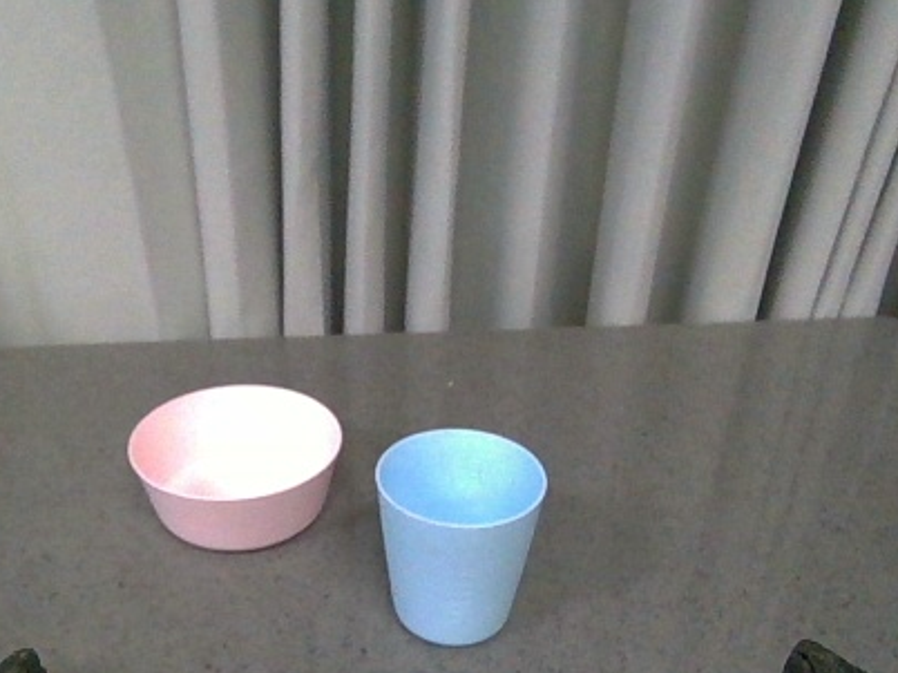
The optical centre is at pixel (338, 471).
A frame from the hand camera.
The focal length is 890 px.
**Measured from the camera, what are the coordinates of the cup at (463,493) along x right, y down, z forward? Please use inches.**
[2.5, 0.4, 17.6]

